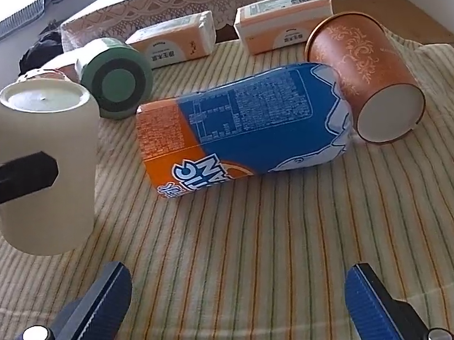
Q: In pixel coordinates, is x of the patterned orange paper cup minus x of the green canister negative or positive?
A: Positive
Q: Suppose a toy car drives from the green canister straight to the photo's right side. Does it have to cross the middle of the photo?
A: Yes
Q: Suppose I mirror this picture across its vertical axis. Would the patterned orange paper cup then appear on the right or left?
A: Left
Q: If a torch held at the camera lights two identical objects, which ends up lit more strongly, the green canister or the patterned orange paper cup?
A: The patterned orange paper cup
